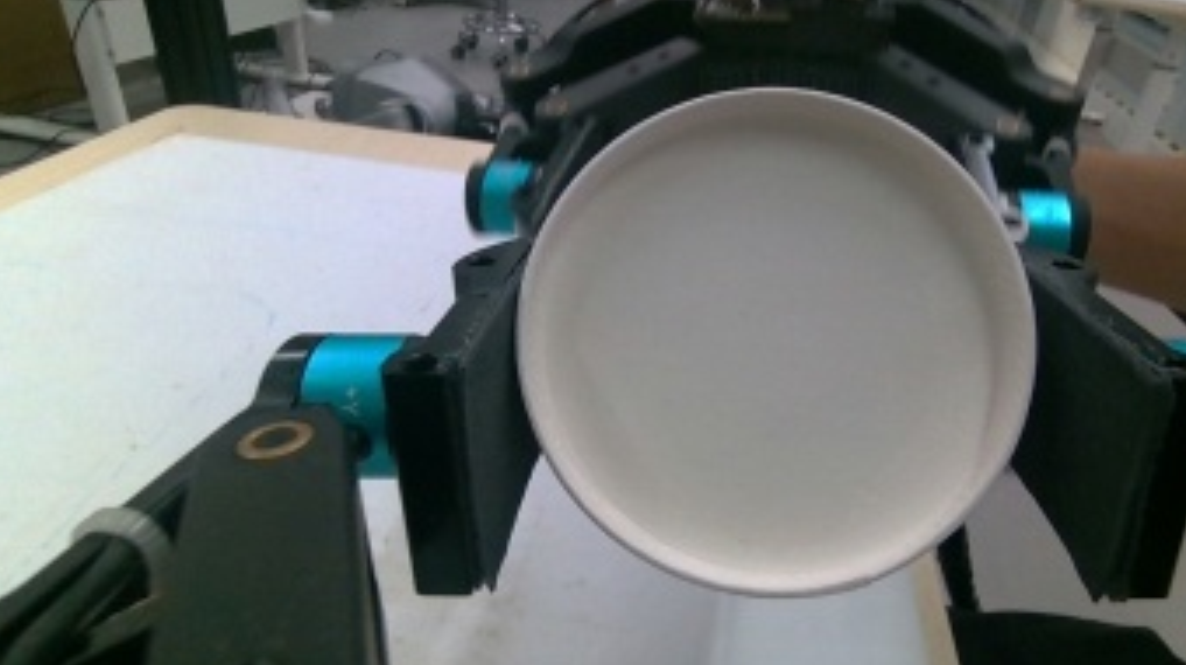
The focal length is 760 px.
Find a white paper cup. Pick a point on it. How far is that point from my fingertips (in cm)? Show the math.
Where the fingertips would meet: pixel (761, 336), depth ≈ 11.4 cm
White paper cup: pixel (774, 327), depth ≈ 9.0 cm
Forward = object depth - fingertip depth = 9.0 - 11.4 = -2.4 cm
Right of the fingertips ≈ 0.0 cm
Down from the fingertips ≈ -0.3 cm
Straight-line distance = √(forward² + right² + down²) = √((-2.4)² + 0.0² + (-0.3)²) = 2.4 cm
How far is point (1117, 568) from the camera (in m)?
0.079
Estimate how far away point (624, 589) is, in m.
0.265
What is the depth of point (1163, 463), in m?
0.074
